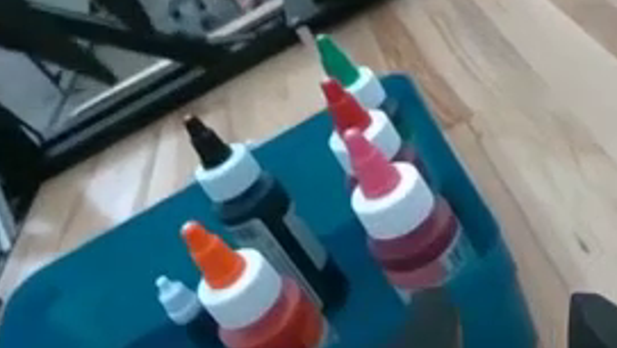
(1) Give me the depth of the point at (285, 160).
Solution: I'd say 42 centimeters.
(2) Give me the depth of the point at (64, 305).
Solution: I'd say 44 centimeters.
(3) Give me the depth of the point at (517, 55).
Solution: I'd say 49 centimeters.
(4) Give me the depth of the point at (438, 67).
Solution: I'd say 54 centimeters.
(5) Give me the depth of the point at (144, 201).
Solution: I'd say 63 centimeters.
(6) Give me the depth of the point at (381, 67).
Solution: I'd say 59 centimeters.
